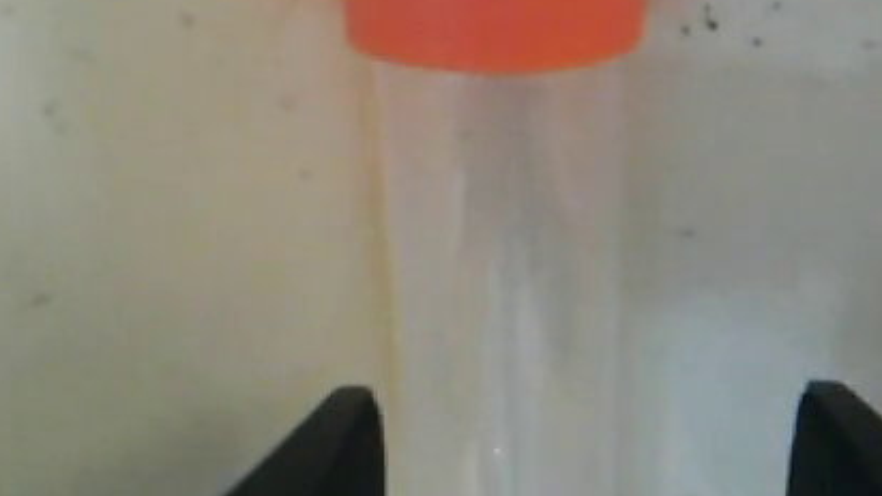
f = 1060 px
What's the move from fingertips to the orange-capped tube located at [496, 16], per gripper axis in inches? Tell me briefly.
Move 0.3 in to the left, 2.1 in up and 0.2 in back.
